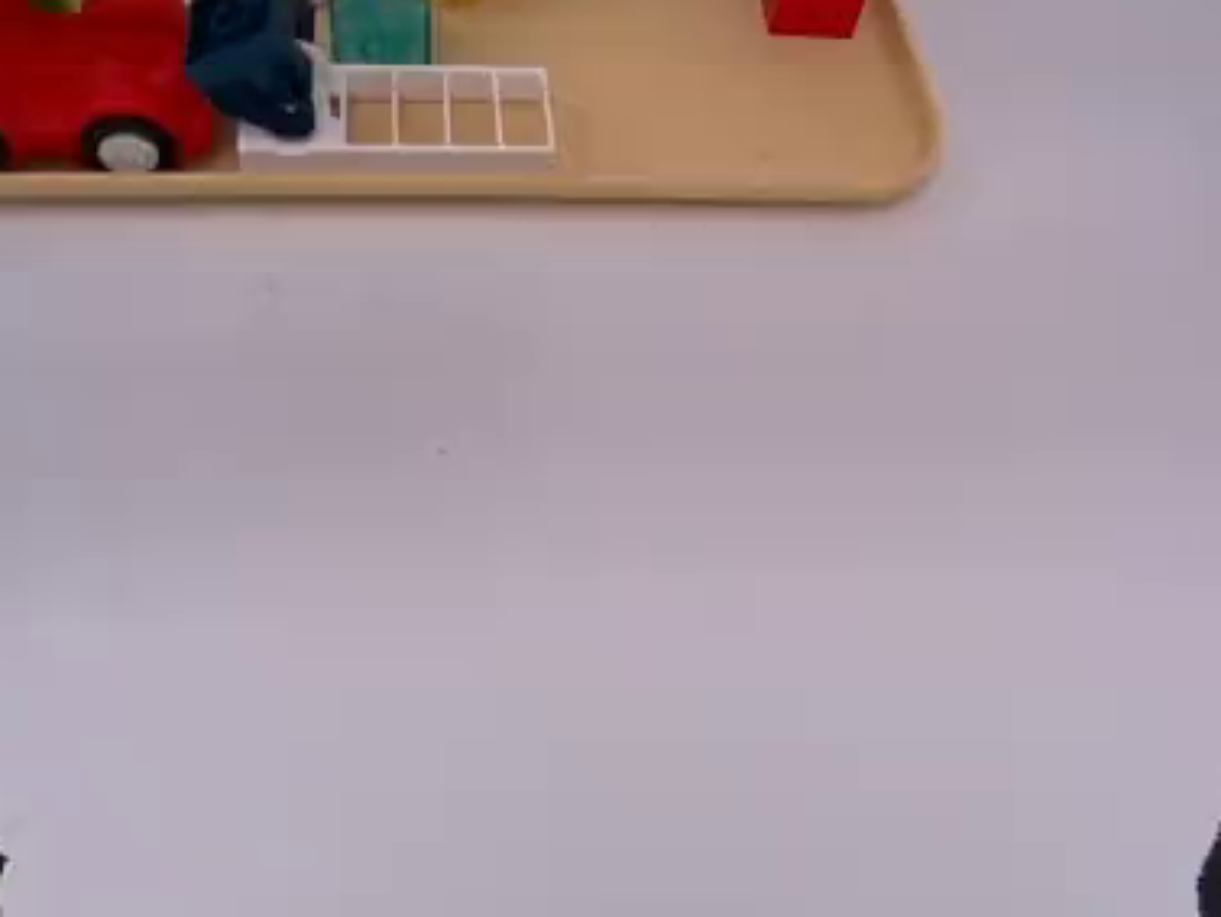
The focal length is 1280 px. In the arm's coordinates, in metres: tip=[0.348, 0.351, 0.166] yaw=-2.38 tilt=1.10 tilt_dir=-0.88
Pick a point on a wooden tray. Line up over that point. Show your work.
Wooden tray: pixel (681, 102)
Going straight down, the gripper lands: below the image
Error right in the image ≈ 0.051 m
Error up in the image ≈ 0.310 m
Image right, in the arm's axes = (cos(yaw), sin(yaw)) = (cos(-2.38), sin(-2.38)) = (-0.724, -0.690)
Image up, in the arm's axes = (-sin(yaw), cos(yaw)) = (0.690, -0.724)
Move = error right × image right + error up × image up = 0.051 × (-0.724, -0.690) + 0.310 × (0.690, -0.724) = (0.177, -0.260) m
Goal = tip + move = (0.348, 0.351) + (0.177, -0.260) = (0.525, 0.091) m
Length of the move = √(0.177² + (-0.260)²) = 0.315 m
Lined up to begin with (within 0.02 m)? 0.315 ≥ 0.02, so no
